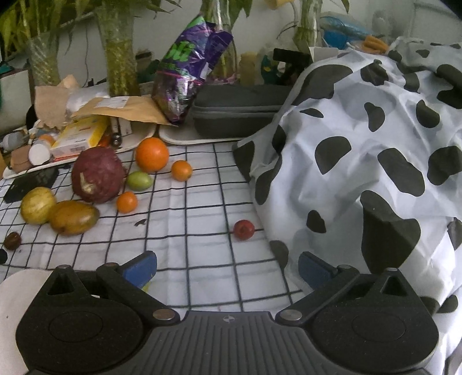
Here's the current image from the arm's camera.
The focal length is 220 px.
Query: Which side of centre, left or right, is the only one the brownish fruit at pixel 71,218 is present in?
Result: left
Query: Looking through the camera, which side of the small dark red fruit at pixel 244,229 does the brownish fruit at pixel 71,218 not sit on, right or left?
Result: right
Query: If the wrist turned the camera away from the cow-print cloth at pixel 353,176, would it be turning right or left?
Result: left
